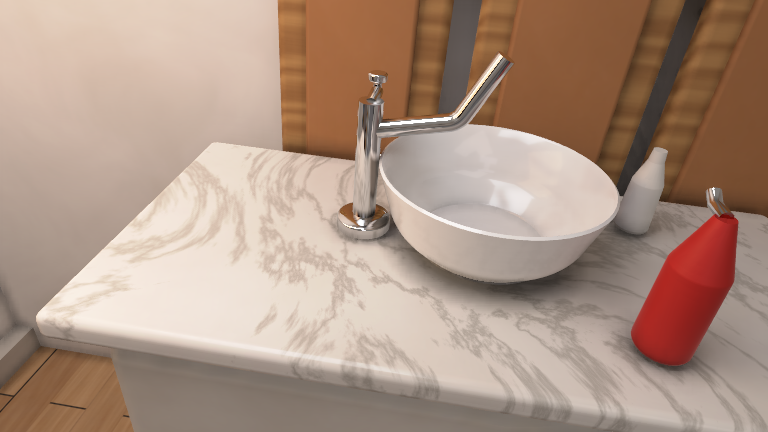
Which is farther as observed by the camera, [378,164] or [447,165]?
[447,165]

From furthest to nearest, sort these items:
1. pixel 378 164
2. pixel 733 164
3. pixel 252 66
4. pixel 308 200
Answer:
pixel 252 66 → pixel 733 164 → pixel 308 200 → pixel 378 164

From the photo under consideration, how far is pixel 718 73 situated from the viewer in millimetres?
910

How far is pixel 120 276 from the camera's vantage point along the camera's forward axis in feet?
2.341

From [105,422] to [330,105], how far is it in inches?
48.86

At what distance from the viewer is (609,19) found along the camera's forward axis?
87.8 cm

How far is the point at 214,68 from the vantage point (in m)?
1.147

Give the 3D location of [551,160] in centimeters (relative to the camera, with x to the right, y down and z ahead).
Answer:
(29.3, -9.7, 89.1)

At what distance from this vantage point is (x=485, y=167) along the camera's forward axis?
3.098 feet

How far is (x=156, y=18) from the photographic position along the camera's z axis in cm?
110.5

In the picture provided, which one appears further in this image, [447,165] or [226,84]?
[226,84]

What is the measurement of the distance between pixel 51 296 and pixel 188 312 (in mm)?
1264

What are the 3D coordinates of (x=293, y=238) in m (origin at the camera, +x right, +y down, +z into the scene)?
(-0.146, 0.036, 0.820)

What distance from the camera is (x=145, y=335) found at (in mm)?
635

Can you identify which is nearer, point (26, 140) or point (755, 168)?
point (755, 168)

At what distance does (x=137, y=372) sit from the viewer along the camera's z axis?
72.8 cm

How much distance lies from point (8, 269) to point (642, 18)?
183.6 centimetres

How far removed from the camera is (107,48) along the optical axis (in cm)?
115.7

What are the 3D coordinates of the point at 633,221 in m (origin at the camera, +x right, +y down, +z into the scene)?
(0.433, 0.010, 0.885)

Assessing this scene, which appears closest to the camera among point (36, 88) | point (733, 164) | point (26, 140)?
point (733, 164)

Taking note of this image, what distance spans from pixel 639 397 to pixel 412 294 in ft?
1.011

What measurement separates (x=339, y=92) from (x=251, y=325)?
53.3cm

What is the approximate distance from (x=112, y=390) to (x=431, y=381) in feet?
4.735
